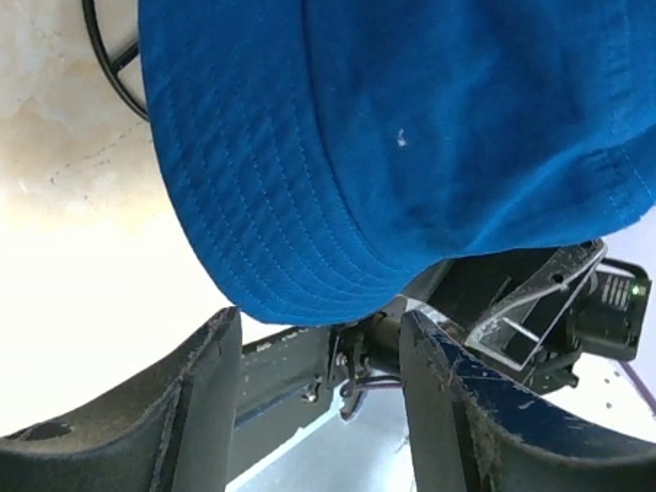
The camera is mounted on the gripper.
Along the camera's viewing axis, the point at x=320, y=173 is 16 cm out.
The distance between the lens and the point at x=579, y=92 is 14 cm.
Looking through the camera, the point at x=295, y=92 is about 15 cm away.
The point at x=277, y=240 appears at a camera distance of 17 cm.
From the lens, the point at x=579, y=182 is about 16 cm away.
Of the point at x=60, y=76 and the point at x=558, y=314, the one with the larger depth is the point at x=558, y=314.
